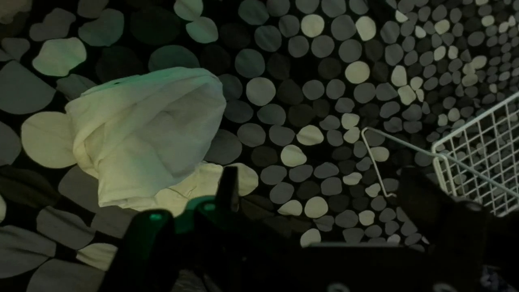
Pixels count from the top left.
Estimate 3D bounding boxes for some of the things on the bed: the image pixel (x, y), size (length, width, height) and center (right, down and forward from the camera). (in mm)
white cloth: [141, 136], [246, 202, 147], [-164, -23, 467] mm

